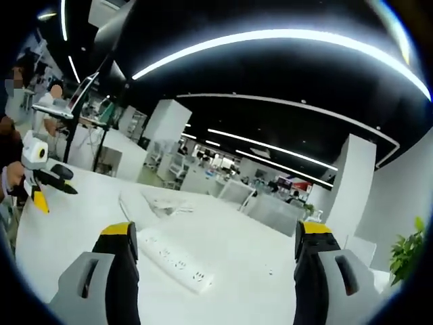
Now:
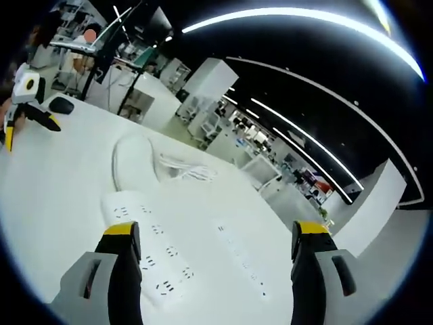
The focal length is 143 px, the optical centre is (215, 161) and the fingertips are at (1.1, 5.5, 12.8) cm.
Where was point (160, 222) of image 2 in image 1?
[171, 245]
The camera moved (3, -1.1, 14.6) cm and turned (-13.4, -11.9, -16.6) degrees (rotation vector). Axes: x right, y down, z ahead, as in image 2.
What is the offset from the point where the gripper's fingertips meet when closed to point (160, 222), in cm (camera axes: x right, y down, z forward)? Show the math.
Same point in image 1: (171, 245)
Lens distortion: too large to triangulate
Estimated depth ~ 23.3 cm
Right of the camera ~ -10.1 cm
Down from the camera ~ 11.1 cm
From the fingertips = (right, down, depth) - fingertips = (-10.1, 11.1, 23.3) - (1.1, 5.5, 12.8) = (-11.2, 5.6, 10.5) cm
Between the fingers? no
